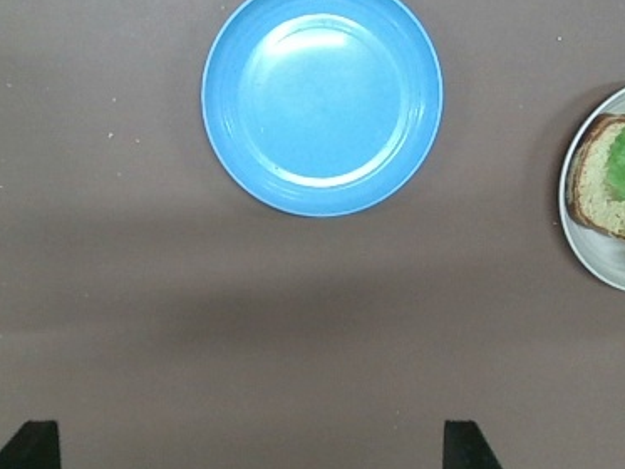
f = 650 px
What 3D move, in the hand's own frame, puts the fingertips on the blue plate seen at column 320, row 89? (Unit: millimeters) Right by 31 millimetres; up by 111 millimetres; forward by 397 millimetres.
